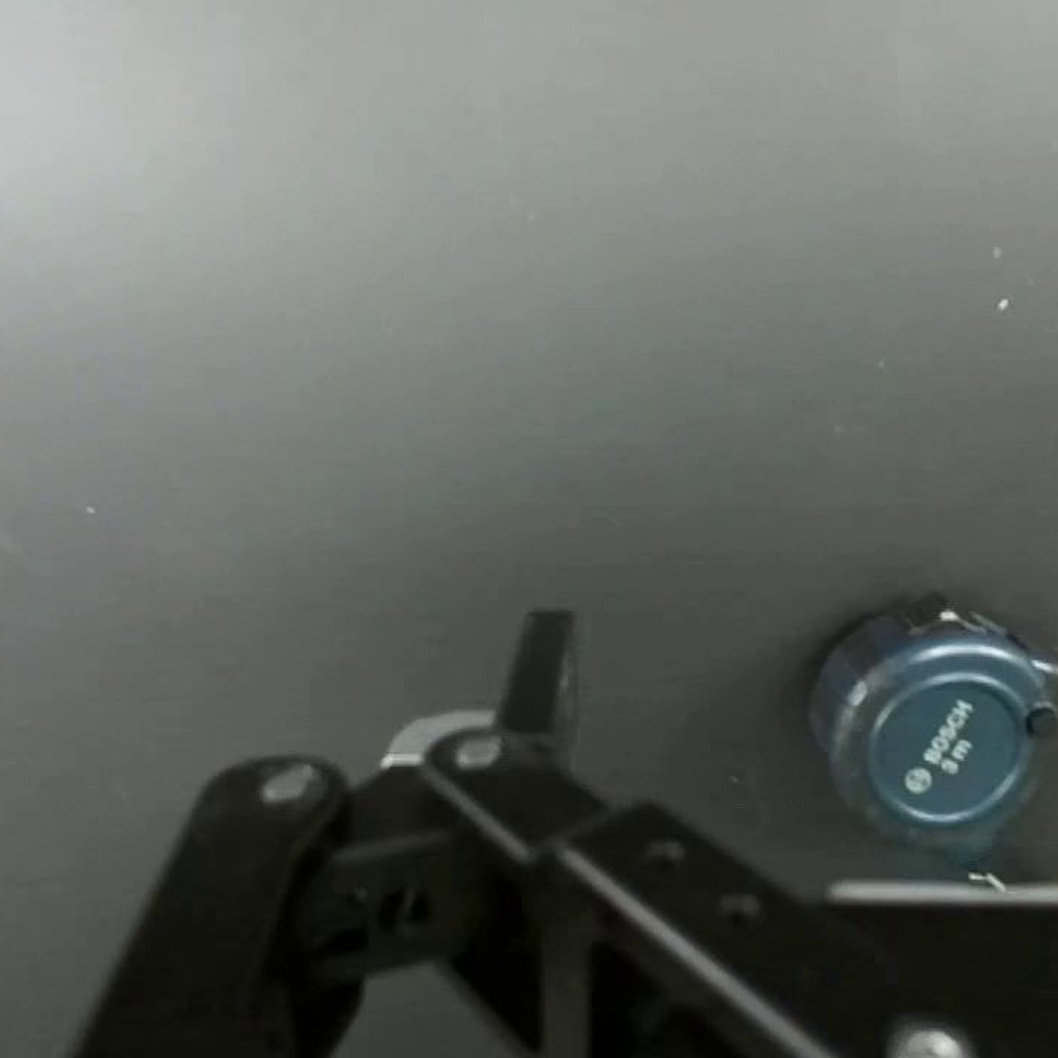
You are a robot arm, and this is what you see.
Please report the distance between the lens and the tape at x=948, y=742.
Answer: 10.6in
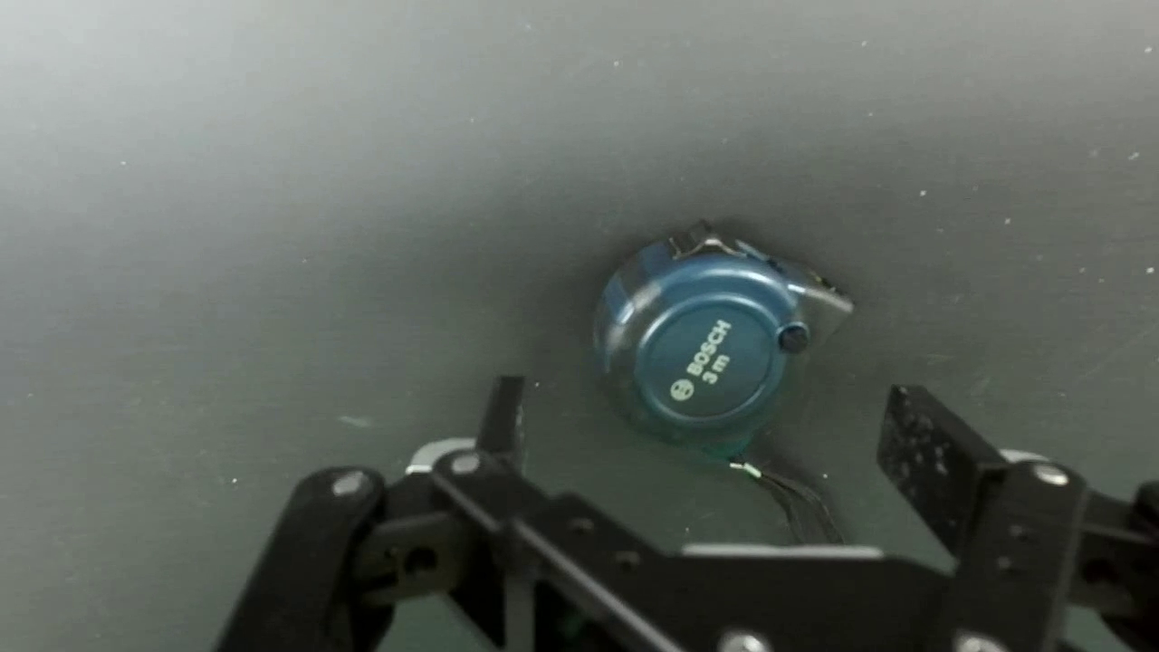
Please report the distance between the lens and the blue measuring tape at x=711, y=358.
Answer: 7.3in
